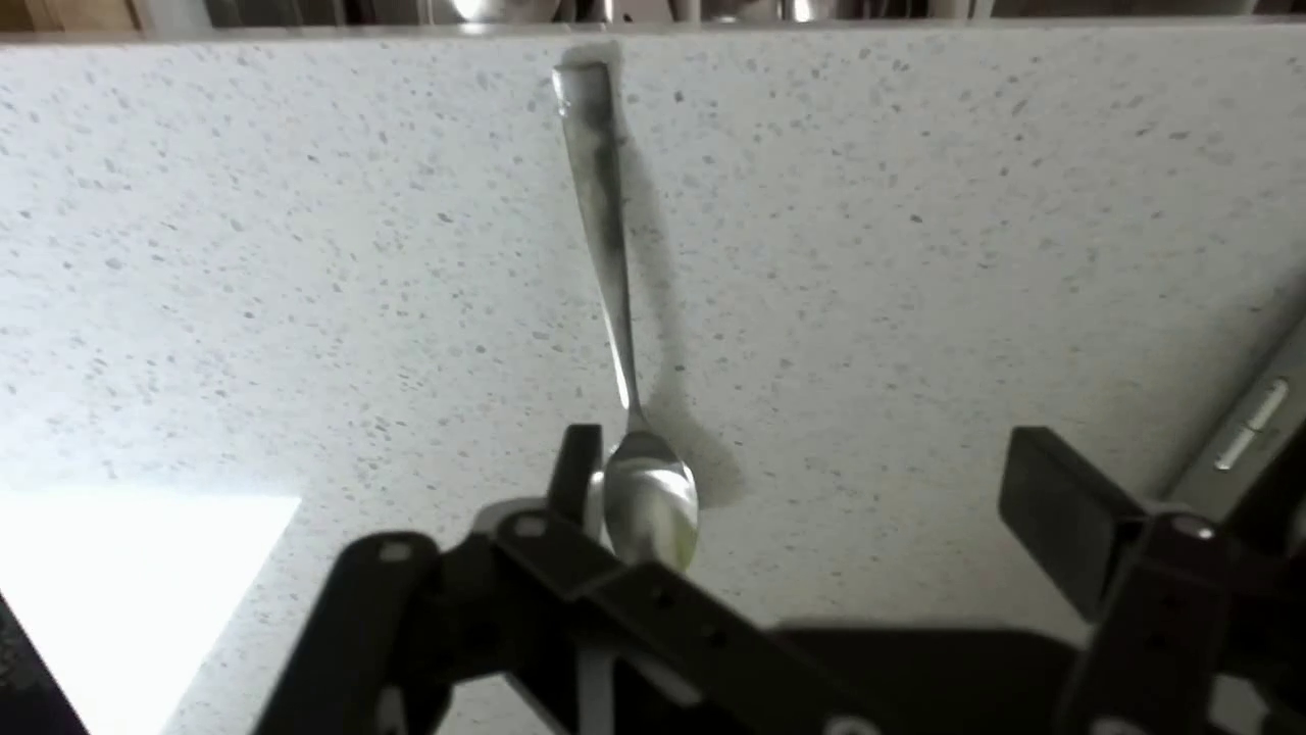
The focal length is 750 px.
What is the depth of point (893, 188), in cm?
25.3
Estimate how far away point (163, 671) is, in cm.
36.9
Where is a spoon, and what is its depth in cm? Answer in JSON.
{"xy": [650, 493], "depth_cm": 28.9}
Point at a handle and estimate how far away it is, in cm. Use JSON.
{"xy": [583, 88], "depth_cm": 23.5}
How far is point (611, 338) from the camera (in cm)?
27.8
